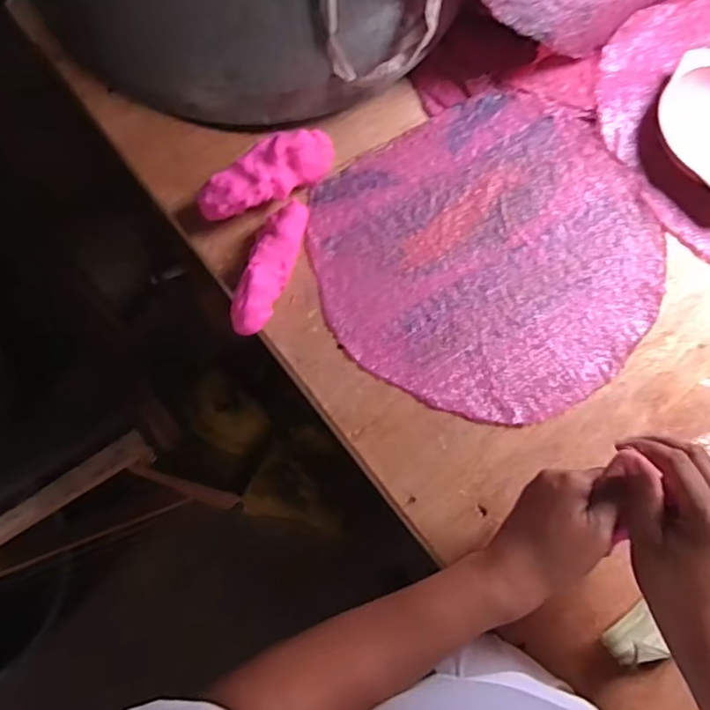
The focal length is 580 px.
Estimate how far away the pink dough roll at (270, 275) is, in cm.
52.8
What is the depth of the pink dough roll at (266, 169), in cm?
55.6
